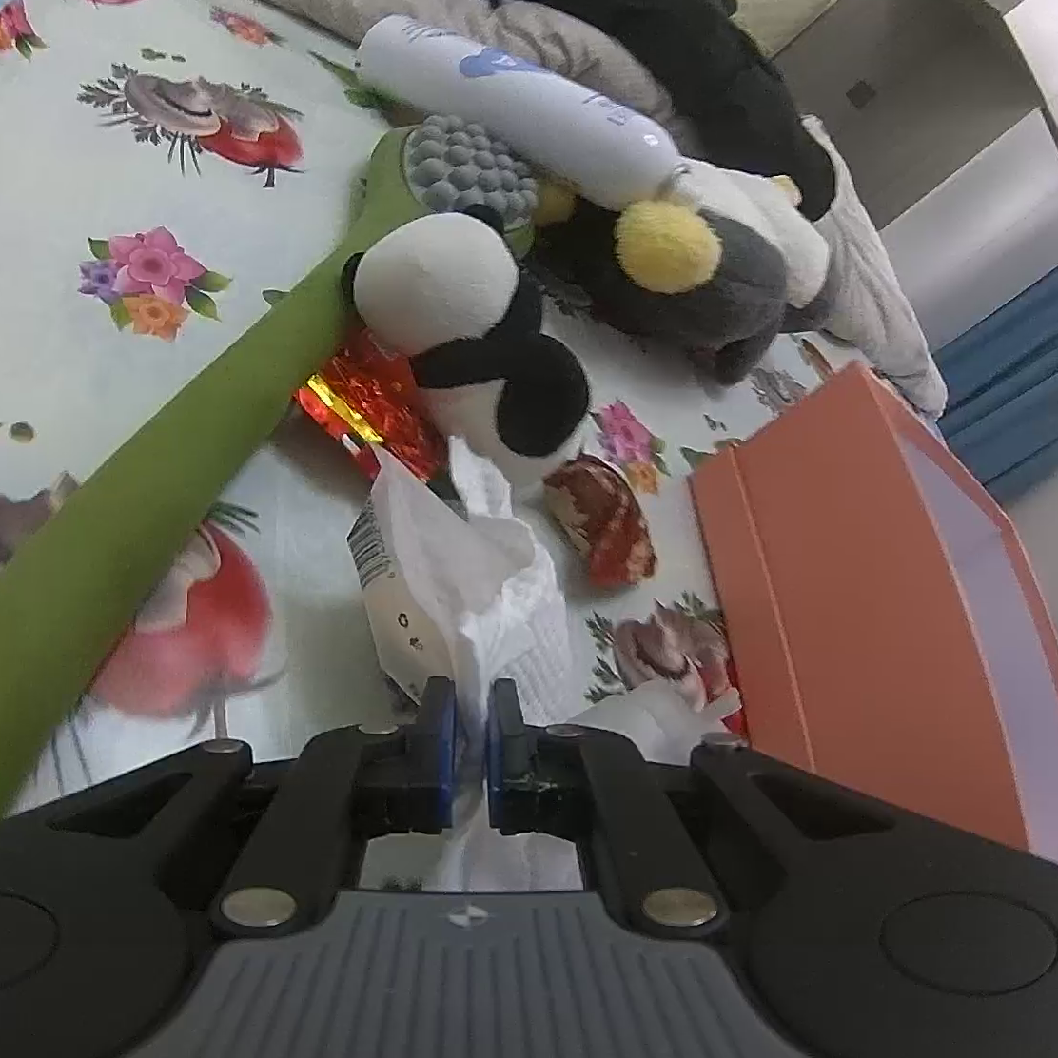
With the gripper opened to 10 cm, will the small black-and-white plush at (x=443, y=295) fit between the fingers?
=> Yes
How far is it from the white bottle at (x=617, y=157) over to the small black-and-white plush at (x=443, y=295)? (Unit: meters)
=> About 0.175 m
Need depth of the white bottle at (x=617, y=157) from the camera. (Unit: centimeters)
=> About 33.5 cm
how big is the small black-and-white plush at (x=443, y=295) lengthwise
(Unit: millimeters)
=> About 101 mm
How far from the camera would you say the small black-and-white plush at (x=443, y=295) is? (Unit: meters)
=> About 0.237 m
